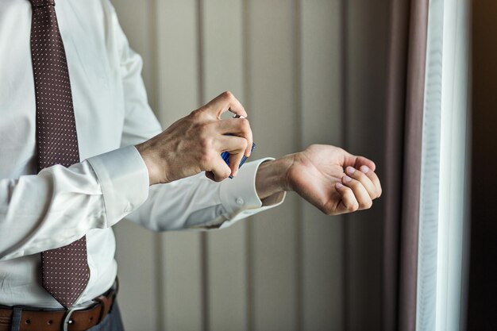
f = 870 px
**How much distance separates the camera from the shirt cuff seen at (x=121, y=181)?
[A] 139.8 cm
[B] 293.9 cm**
[A] 139.8 cm

